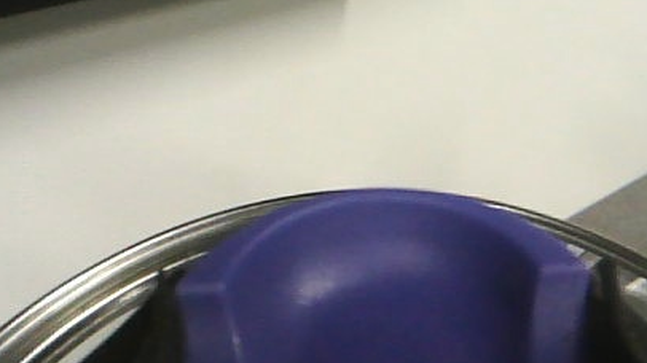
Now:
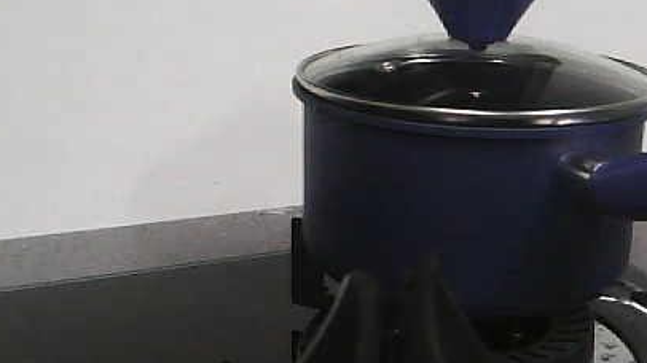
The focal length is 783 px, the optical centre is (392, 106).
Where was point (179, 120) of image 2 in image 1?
out of view
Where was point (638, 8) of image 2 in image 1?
[460, 105]
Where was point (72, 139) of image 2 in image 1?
out of view
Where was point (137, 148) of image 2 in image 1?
out of view
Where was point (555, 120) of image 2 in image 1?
out of view
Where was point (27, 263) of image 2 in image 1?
out of view
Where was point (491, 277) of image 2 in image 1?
out of view
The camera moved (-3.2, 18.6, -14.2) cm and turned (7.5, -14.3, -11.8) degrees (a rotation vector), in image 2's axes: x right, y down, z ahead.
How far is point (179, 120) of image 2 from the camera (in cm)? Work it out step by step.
Same point in image 1: out of view, so can't triangulate
Estimated depth ≈ 58.4 cm
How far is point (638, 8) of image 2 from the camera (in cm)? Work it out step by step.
Same point in image 1: (460, 105)
Lens distortion: small
Corrected for the turn = (460, 105) rotated by (-7.5, 14.3, 11.8) degrees = (654, 247)
Parallax in y = 247 - 8 = 239 px
Pixels from centre = 247 - 106 = 141 px
Depth = (focal length · move down - pixels from centre · move ahead) / parallax = (783 · 18.6 - 141 · (-14.2)) / 239 = (14563.8 - (-2002.2)) / 239 = 16566 / 239 = 69.3 cm
